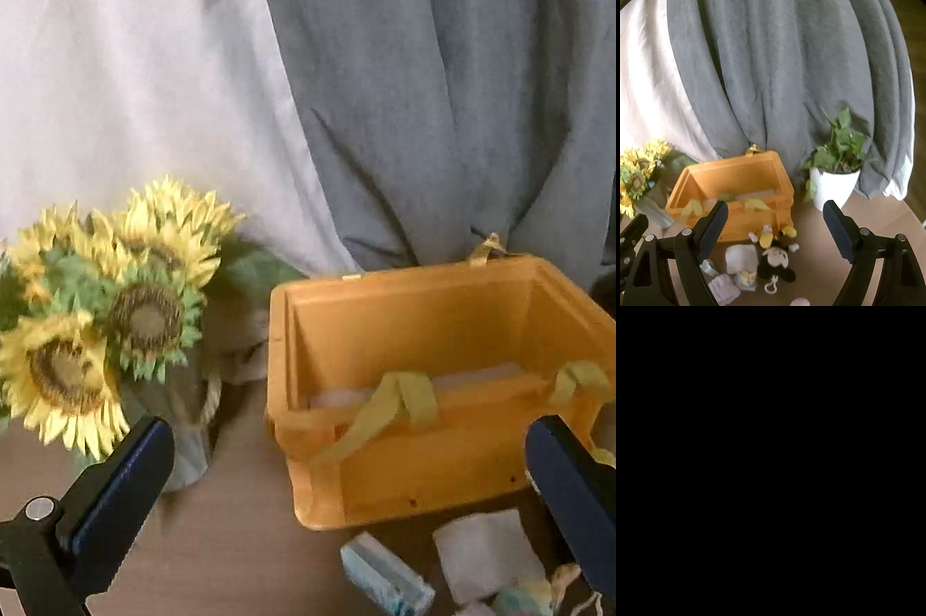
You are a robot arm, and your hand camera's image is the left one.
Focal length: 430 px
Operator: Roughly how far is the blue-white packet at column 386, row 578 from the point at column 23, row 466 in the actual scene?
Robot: 43.5cm.
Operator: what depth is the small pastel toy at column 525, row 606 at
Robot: 20.8cm.
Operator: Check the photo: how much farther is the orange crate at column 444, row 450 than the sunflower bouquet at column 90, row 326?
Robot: 8.2cm.
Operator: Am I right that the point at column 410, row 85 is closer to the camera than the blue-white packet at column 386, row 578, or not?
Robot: Nope.
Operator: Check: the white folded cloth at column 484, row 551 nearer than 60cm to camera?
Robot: Yep.
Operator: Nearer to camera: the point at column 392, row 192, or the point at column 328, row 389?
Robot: The point at column 392, row 192.
